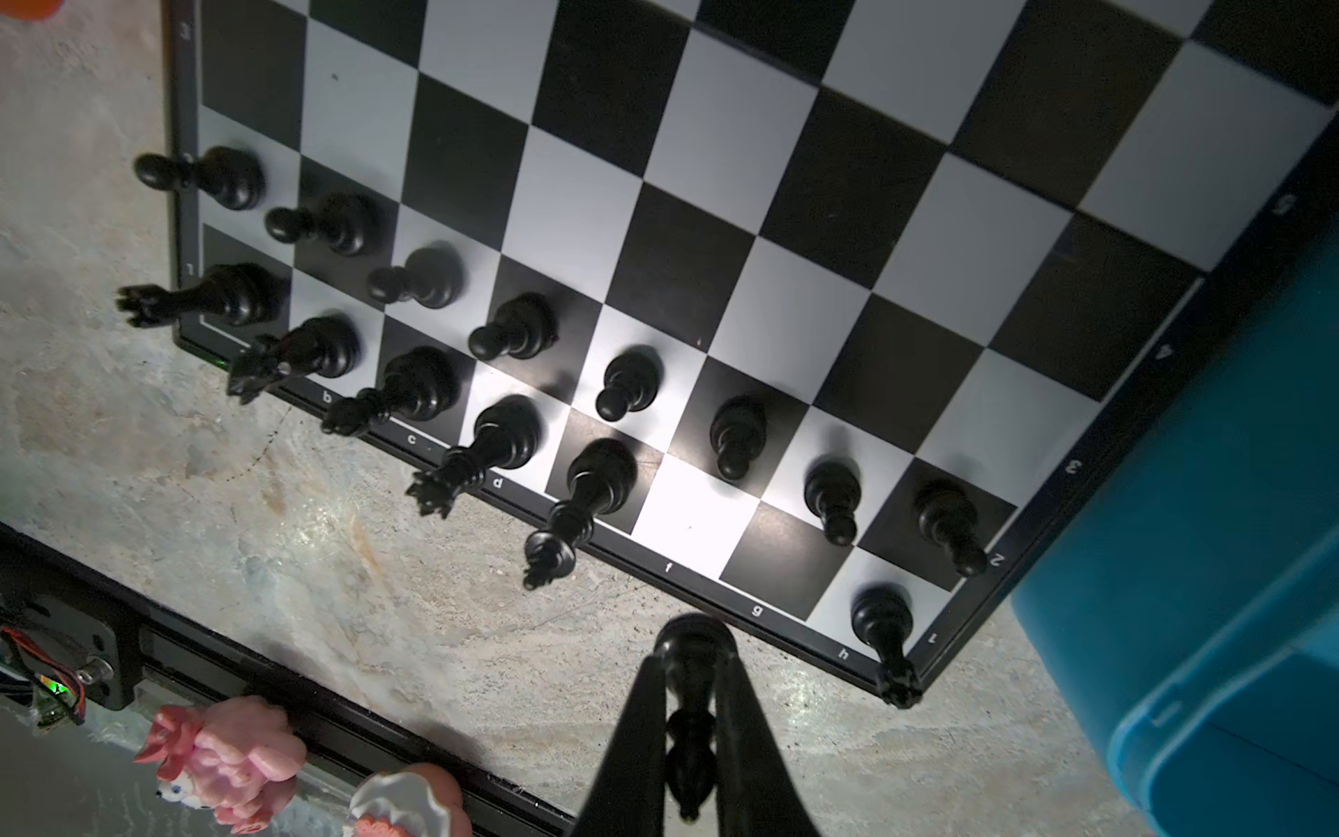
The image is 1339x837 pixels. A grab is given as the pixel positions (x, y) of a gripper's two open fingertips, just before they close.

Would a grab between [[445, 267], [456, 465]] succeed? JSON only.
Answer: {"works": false, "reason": "blocked"}

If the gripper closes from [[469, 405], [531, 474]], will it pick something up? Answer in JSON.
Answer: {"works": true}

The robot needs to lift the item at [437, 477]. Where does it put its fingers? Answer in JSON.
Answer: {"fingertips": [[452, 402], [534, 490]]}

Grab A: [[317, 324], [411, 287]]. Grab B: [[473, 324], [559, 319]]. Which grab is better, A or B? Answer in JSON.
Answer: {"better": "B", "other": "misses"}

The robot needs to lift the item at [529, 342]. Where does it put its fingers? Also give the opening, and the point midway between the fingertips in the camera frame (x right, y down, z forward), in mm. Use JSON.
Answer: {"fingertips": [[474, 280], [559, 379]], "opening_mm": 34, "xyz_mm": [-48, -21, 132]}

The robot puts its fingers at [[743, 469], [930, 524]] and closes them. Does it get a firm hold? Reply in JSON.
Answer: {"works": false, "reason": "blocked"}

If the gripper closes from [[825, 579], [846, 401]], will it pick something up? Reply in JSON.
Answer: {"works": true}

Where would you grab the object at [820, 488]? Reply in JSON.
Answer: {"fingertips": [[821, 422], [840, 559]]}

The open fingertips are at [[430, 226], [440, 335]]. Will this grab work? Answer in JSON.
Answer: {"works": true}

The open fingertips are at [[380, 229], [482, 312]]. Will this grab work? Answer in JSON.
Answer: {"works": true}

